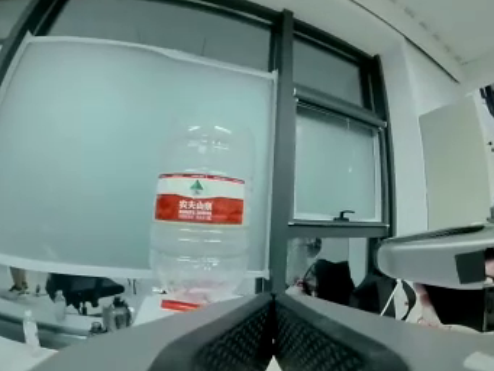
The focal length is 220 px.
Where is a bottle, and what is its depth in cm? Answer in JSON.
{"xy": [203, 184], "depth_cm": 42.1}
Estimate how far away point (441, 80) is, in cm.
166.6
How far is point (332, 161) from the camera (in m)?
1.391
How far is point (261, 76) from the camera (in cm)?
125.6
